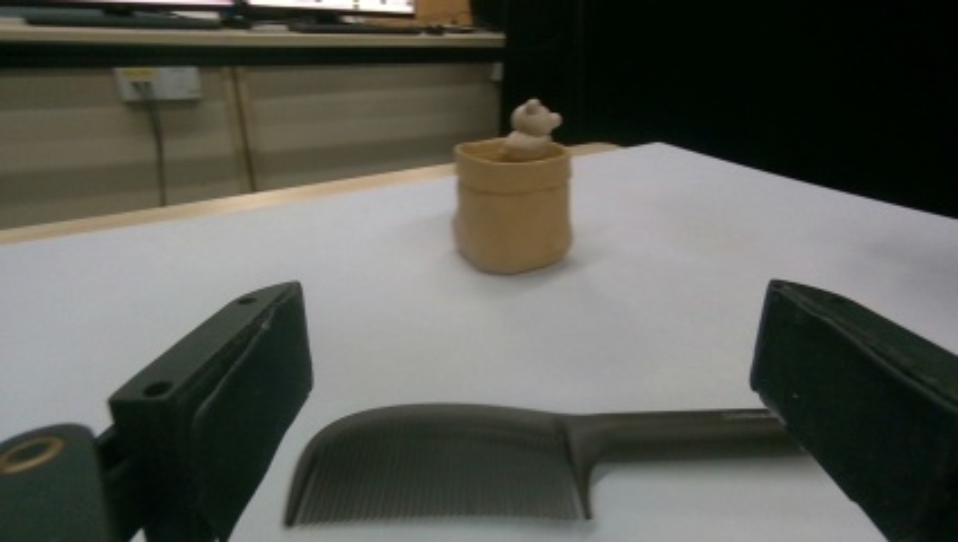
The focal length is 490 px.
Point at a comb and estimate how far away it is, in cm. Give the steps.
Position in the image: (410, 459)
Endpoints: (300, 466), (779, 455)
Apparent size = √((779 − 300)² + (466 − 455)²) = 479 px
True size ≈ 19.8 cm
Distance = focal length × true size / apparent size = 490 × 19.8 / 479 = 20.3 cm
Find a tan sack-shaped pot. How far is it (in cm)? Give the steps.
Position in the image: (509, 222)
Endpoints: (512, 161), (512, 272)
Apparent size = 272 − 161 = 111 px
True size ≈ 7.4 cm
Distance = focal length × true size / apparent size = 490 × 7.4 / 111 = 32.7 cm
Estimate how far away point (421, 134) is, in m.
1.740
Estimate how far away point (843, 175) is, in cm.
79.9
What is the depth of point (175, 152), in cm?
130.0
